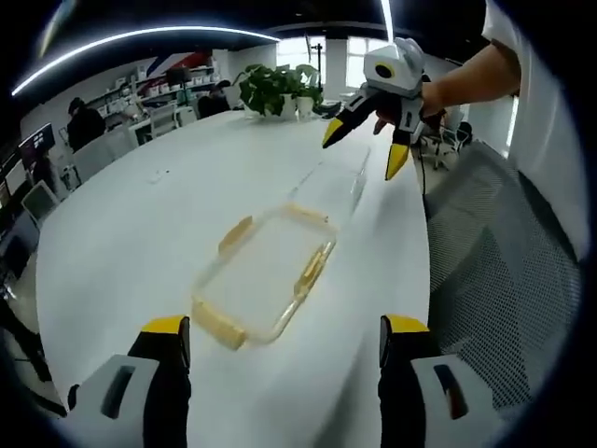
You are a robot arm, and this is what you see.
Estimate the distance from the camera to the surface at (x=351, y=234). 26.1 cm
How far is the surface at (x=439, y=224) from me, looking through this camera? 27.7 cm
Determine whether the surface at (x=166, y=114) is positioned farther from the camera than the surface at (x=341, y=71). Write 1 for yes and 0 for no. 0
